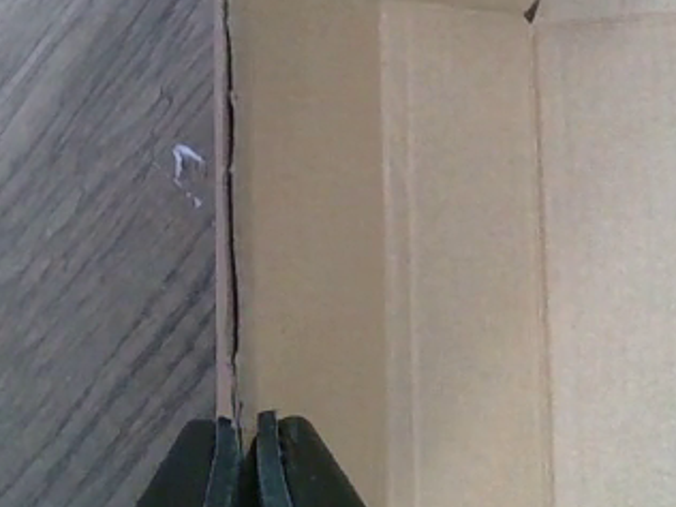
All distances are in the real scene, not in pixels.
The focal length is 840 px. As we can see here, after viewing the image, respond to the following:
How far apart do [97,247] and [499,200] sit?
0.14 metres

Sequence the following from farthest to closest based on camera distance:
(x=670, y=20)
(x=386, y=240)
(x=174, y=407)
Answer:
(x=174, y=407) > (x=670, y=20) > (x=386, y=240)

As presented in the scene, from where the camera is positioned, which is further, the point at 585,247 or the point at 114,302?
the point at 114,302

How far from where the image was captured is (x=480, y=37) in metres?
0.22

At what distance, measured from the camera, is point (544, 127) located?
22.9 centimetres

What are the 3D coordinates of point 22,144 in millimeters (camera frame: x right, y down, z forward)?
(-117, -40, 299)

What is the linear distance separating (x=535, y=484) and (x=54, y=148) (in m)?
0.19

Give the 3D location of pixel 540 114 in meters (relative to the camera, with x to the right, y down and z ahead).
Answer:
(0.054, -0.038, 0.229)

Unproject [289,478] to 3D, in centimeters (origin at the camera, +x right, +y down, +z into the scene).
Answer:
(-0.5, 2.0, 7.8)

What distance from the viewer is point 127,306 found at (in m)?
0.28

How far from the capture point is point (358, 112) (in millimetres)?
187

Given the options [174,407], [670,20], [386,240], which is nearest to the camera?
[386,240]

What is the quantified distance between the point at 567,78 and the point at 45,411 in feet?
0.66

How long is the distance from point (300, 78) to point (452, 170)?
0.07m

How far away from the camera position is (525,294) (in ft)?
0.74

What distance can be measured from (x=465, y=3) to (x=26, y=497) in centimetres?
21.5

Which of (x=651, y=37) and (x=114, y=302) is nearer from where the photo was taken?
(x=651, y=37)

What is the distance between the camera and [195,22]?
0.29 m

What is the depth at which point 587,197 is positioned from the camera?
227mm

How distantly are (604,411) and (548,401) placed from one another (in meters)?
0.01

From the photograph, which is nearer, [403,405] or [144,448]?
[403,405]

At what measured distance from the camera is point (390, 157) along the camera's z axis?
8.15 inches

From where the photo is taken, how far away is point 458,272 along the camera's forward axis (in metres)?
0.22
